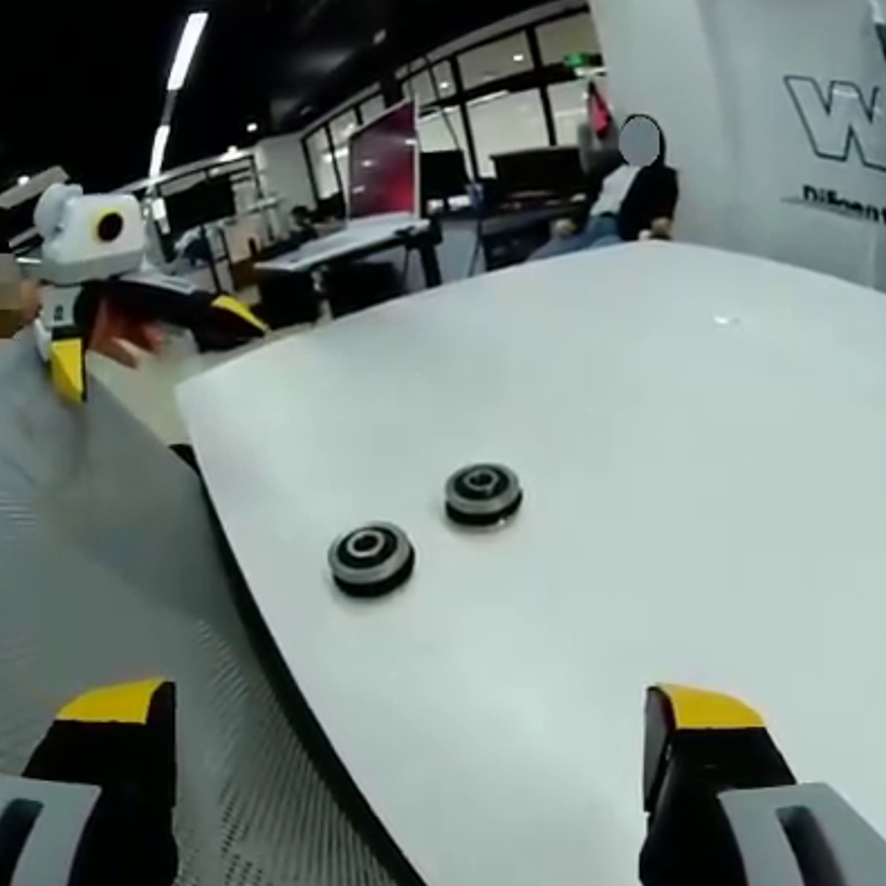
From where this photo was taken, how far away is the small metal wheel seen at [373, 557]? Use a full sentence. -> The camera sees the small metal wheel seen at [373, 557] at a depth of 226 millimeters.
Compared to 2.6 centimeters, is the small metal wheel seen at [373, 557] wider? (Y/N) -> Y
